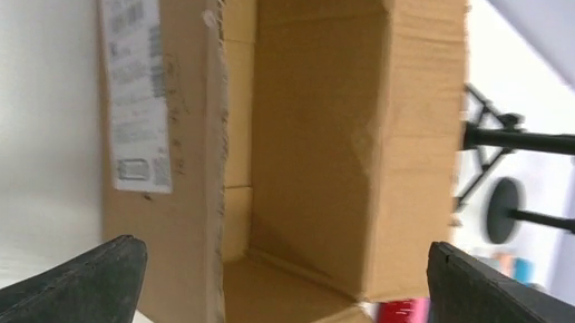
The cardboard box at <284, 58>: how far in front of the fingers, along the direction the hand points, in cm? about 23.1 centimeters
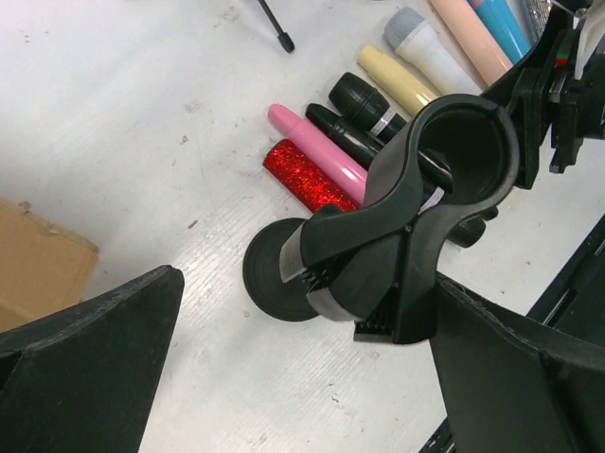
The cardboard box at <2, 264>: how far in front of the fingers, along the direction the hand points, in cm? about 6.8 centimeters
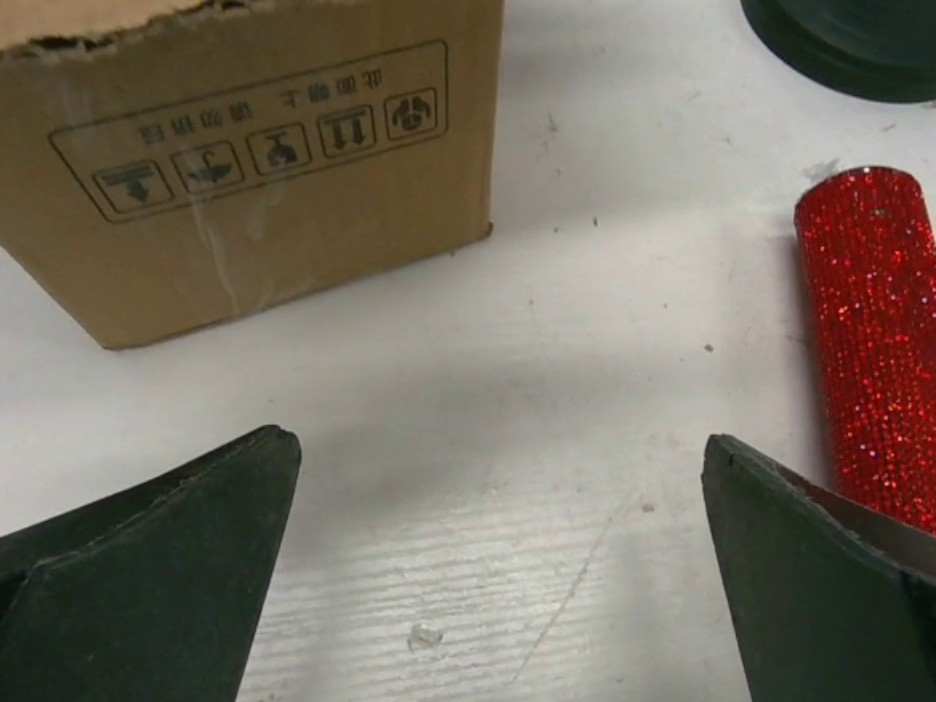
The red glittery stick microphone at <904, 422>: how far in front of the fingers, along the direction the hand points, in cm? about 2.3 centimeters
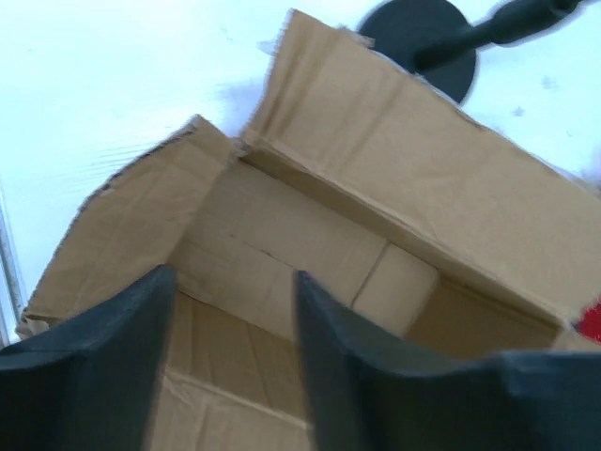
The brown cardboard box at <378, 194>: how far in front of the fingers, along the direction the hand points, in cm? about 7.1 centimeters
